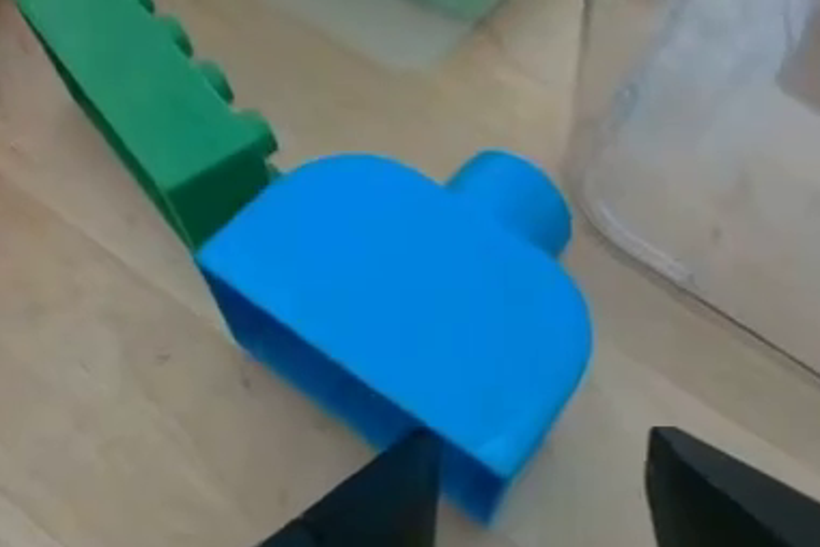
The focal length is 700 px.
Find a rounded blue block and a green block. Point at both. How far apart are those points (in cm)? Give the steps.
Rounded blue block: pixel (407, 332), depth ≈ 11.0 cm
Green block: pixel (149, 95), depth ≈ 13.0 cm
Gap across the image ≈ 6.7 cm
Depth gap = 13.0 - 11.0 = 2.0 cm
Total distance = sqrt(gap across the image^2 + depth gap^2) = sqrt(6.7^2 + 2.0^2) = 7.0 cm
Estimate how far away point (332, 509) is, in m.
0.075
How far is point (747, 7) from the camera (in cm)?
19.9
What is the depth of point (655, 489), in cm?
10.0
